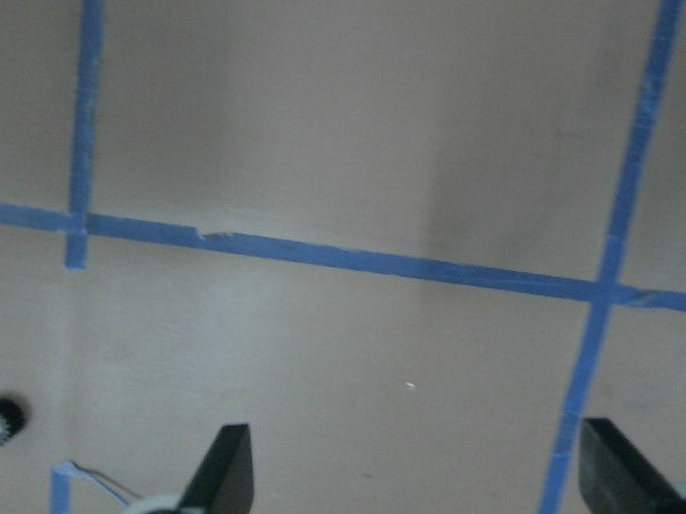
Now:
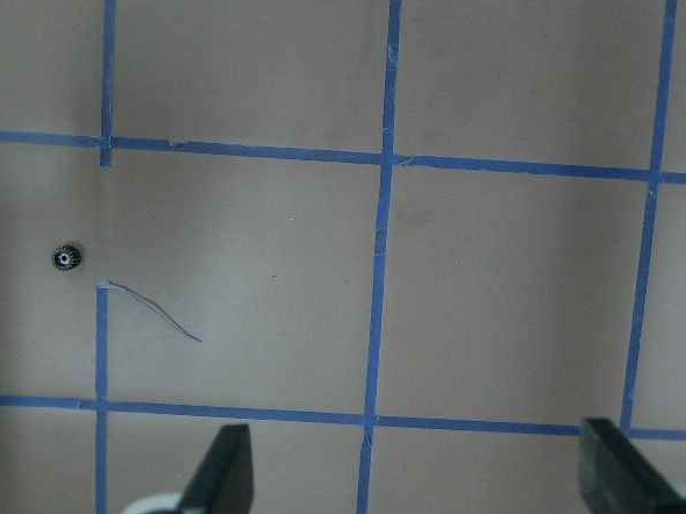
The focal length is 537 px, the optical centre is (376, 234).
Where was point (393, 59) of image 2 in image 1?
[647, 107]
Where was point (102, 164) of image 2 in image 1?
[70, 264]
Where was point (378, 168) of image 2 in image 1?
[585, 306]
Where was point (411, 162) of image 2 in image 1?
[648, 301]
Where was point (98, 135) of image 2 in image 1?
[63, 209]
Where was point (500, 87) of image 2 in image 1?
out of view
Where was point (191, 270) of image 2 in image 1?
hidden
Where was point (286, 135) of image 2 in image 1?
[420, 235]
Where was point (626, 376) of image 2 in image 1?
out of view
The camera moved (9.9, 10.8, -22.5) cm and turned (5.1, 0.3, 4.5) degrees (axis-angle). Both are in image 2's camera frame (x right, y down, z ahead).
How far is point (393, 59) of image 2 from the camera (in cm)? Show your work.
Same point in image 1: (647, 107)
Lens distortion: small
Corrected for the turn = (647, 107) rotated by (-5.1, -0.3, -4.5) degrees = (630, 137)
Shift in x = 630 - 393 = 237 px
Pixels from centre = 630 - 376 = 254 px
Depth = (focal length * move right - pixels from centre * move ahead) / shift = (537 * 9.9 - 254 * (-22.5)) / 237 = (5316.3 - (-5715)) / 237 = 11031.3 / 237 = 46.5 cm
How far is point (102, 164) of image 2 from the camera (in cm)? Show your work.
Same point in image 1: (70, 264)
Lens distortion: small
Corrected for the turn = (70, 264) rotated by (-5.1, -0.3, -4.5) degrees = (68, 337)
Shift in y = 337 - 164 = 173 px
Pixels from centre = 337 - 234 = 103 px
Depth = (focal length * move down - pixels from centre * move ahead) / shift = (537 * 10.8 - 103 * (-22.5)) / 173 = (5799.6 - (-2317.5)) / 173 = 8117.1 / 173 = 46.9 cm
